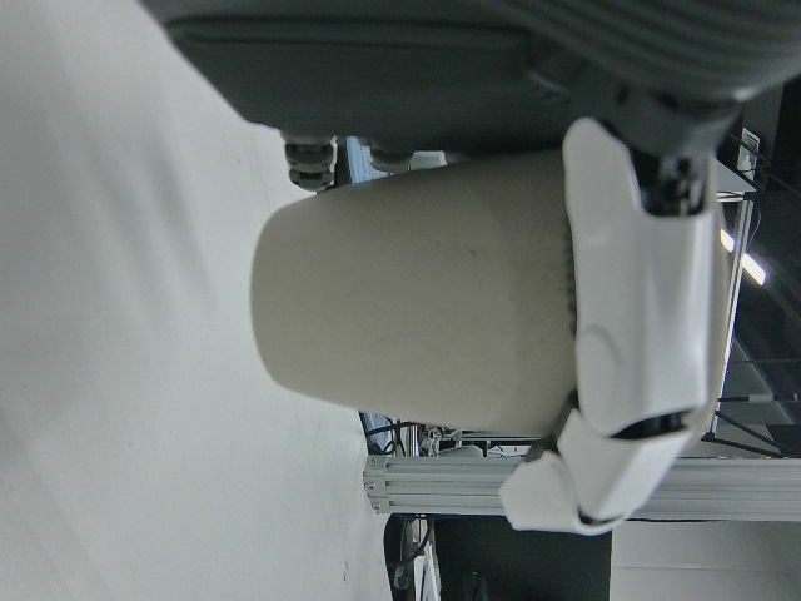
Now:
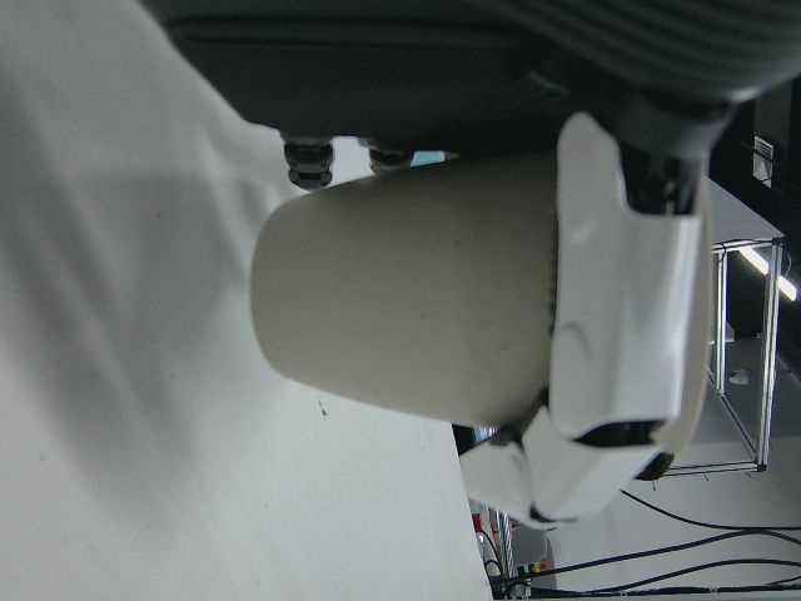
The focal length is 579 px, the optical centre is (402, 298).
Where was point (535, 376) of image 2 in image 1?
moved
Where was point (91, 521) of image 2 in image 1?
out of view
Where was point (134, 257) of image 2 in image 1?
out of view
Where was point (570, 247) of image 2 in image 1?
moved
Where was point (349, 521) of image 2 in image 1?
out of view
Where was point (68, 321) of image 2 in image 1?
out of view
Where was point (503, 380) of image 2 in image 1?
moved
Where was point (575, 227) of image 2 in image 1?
moved
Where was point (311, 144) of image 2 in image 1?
on the gripper
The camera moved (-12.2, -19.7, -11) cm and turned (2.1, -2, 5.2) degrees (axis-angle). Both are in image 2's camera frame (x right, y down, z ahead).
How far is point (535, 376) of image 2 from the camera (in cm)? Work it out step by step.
Match in image 1: it moved, so can't triangulate
Depth by eye ~ 10.4 cm
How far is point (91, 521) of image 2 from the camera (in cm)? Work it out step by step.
Match in image 1: out of view, so can't triangulate
Depth by eye ~ 13.5 cm
